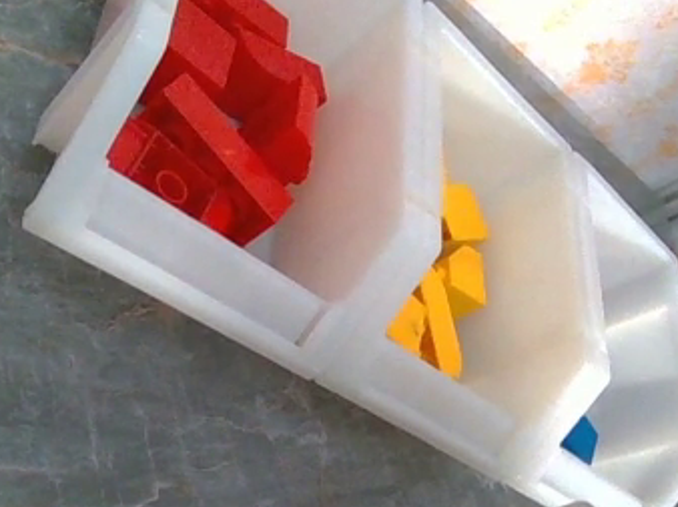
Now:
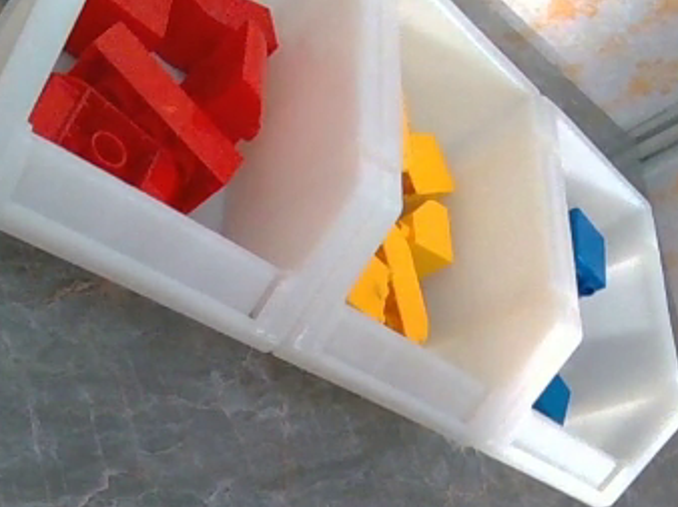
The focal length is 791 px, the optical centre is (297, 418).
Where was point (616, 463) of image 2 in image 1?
[643, 506]
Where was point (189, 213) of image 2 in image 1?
[244, 246]
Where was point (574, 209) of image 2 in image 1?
[603, 259]
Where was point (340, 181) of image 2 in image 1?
[384, 222]
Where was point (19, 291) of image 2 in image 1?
[84, 313]
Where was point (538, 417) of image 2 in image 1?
[566, 456]
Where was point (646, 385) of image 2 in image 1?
[673, 431]
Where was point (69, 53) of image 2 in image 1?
[141, 100]
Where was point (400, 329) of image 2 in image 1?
[435, 364]
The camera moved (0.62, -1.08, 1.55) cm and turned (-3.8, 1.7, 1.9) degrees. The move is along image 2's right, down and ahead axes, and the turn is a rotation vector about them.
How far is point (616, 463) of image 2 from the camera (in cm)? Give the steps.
In image 1: (643, 506)
Lens distortion: small
Without the rotation = (643, 506) rotated by (3.8, -1.7, -1.9) degrees = (616, 442)
Shift in y = 442 − 463 = -21 px
Pixels from centre = 442 − 418 = 24 px
Depth = (focal length × move down − pixels from centre × move ahead) ÷ shift = (791 × (-1.08) − 24 × 1.55) ÷ (-21) = (-854.28 − 37.2) ÷ (-21) = -891.48 ÷ (-21) = 42.5 cm
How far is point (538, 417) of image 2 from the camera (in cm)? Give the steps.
In image 1: (566, 456)
Lens distortion: small
Without the rotation = (566, 456) rotated by (3.8, -1.7, -1.9) degrees = (540, 395)
Shift in y = 395 − 417 = -22 px
Pixels from centre = 395 − 418 = -23 px
Depth = (focal length × move down − pixels from centre × move ahead) ÷ shift = (791 × (-1.08) − (-23) × 1.55) ÷ (-22) = (-854.28 − (-35.65)) ÷ (-22) = -818.63 ÷ (-22) = 37.2 cm
